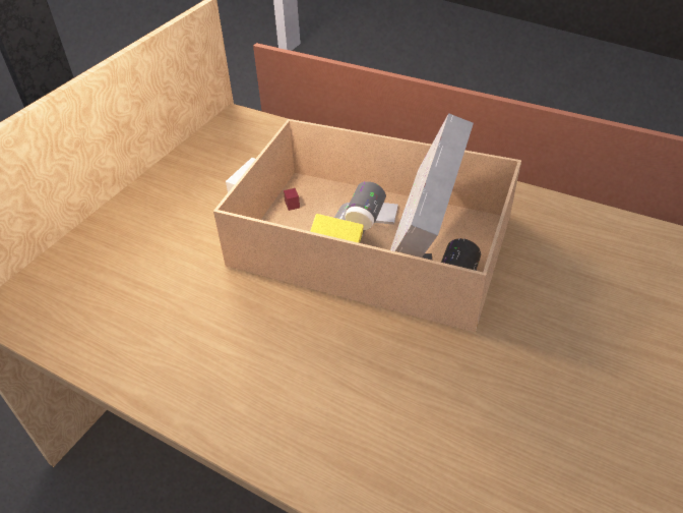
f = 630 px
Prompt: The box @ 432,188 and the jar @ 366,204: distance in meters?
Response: 0.22 m

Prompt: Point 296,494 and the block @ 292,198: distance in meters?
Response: 0.77 m

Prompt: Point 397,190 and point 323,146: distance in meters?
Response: 0.23 m

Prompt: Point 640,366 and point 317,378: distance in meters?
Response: 0.64 m

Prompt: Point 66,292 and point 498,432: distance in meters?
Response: 1.00 m

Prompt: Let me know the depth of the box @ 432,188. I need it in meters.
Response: 1.25 m

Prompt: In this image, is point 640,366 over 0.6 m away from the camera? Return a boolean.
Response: true

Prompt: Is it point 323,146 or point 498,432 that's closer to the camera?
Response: point 498,432

